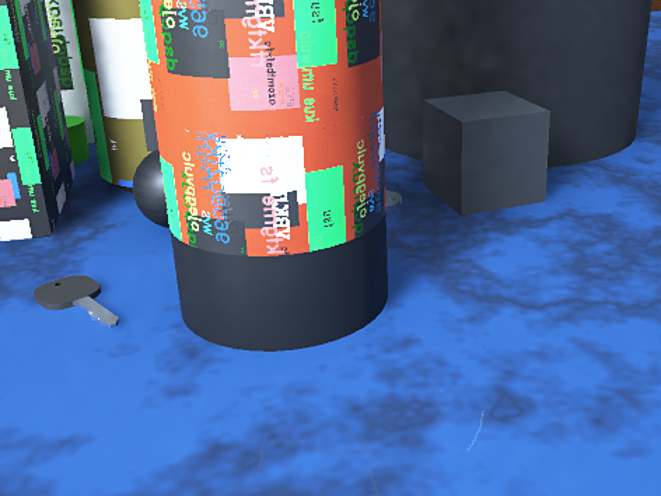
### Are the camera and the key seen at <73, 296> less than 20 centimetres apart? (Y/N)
N

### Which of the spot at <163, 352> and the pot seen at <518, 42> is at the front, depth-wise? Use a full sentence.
Looking at the spot at <163, 352> and the pot seen at <518, 42>, the camera sits closer to the spot at <163, 352>.

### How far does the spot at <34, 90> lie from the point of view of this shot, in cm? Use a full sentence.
In this image, the depth of the spot at <34, 90> is roughly 42.2 centimetres.

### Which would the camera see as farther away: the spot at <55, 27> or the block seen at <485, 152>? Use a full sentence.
Between the spot at <55, 27> and the block seen at <485, 152>, the one lying at greater depth is the spot at <55, 27>.

